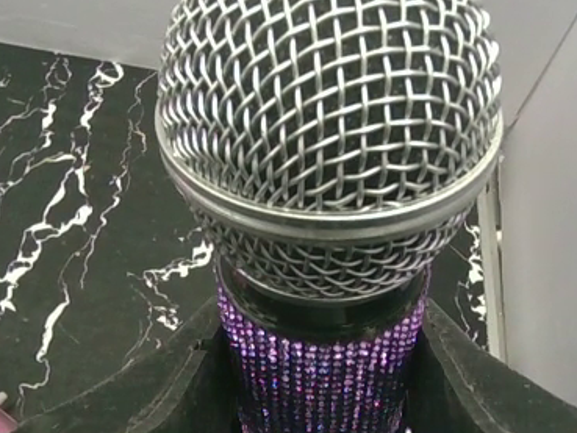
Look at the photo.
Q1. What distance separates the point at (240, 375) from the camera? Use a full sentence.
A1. From where the picture was taken, the point at (240, 375) is about 9.5cm away.

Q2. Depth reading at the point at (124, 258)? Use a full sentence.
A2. The point at (124, 258) has a depth from the camera of 50.9cm.

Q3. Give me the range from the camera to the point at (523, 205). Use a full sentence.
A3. The point at (523, 205) appears at a camera distance of 57.3cm.

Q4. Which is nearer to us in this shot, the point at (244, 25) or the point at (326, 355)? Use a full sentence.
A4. Of the point at (326, 355) and the point at (244, 25), the one nearer the lens is the point at (244, 25).

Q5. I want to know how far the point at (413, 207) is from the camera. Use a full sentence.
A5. The estimated depth of the point at (413, 207) from the camera is 7.6cm.

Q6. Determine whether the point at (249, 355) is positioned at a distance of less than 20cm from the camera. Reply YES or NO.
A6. YES.

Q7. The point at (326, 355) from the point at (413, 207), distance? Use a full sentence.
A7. The distance of the point at (326, 355) from the point at (413, 207) is about 3.6cm.

